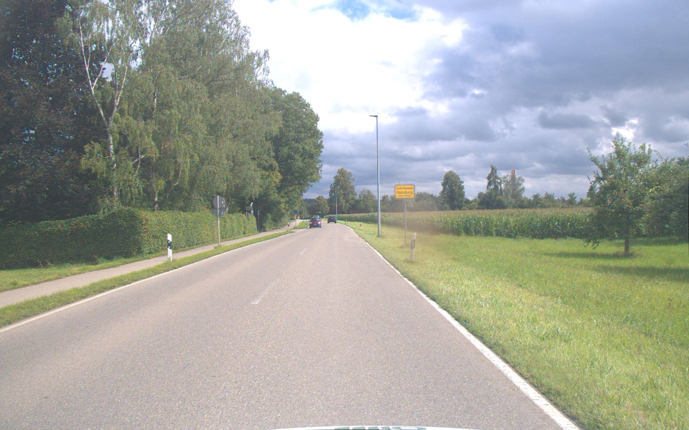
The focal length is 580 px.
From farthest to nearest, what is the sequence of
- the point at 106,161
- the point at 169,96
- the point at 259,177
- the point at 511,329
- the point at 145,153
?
the point at 259,177, the point at 145,153, the point at 169,96, the point at 106,161, the point at 511,329

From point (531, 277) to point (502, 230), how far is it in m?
30.4

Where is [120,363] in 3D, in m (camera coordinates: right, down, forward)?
(-2.34, 1.48, 5.92)

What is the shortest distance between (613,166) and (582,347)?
2256cm

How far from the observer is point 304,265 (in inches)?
685

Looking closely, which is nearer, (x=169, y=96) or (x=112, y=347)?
(x=112, y=347)

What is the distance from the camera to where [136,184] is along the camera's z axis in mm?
34021

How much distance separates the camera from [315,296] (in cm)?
1080

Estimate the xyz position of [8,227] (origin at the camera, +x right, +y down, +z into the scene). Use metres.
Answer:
(-20.81, 0.92, 35.30)

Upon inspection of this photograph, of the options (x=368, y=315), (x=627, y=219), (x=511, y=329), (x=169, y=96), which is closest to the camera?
(x=511, y=329)

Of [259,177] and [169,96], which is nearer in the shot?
[169,96]

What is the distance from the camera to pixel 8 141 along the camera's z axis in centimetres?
3076

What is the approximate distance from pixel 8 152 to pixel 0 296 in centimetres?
1691

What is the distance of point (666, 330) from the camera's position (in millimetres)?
8047

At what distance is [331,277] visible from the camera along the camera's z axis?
14076 millimetres

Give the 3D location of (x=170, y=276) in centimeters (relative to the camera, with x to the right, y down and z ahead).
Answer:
(-458, 158, 1482)

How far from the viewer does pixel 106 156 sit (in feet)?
125

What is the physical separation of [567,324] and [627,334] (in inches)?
32.4

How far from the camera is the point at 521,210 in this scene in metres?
53.0

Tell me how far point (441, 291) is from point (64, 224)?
26436 mm

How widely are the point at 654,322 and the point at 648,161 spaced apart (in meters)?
21.7

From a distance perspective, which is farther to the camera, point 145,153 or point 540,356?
point 145,153

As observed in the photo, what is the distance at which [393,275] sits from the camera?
14.9m
